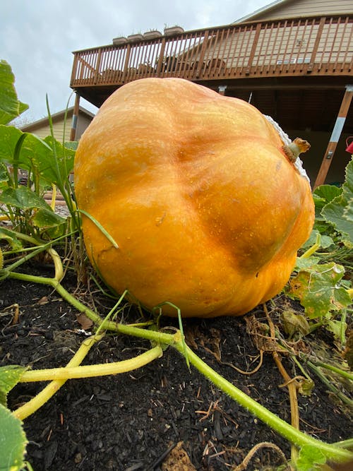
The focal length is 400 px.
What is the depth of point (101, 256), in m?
0.920
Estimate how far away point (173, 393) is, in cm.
79.6
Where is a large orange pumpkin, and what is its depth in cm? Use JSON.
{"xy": [189, 199], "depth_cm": 89.5}
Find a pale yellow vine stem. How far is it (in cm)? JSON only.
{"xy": [92, 368], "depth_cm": 71.9}
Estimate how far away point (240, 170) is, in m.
0.874
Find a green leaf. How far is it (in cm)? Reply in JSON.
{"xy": [48, 158], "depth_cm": 106.6}
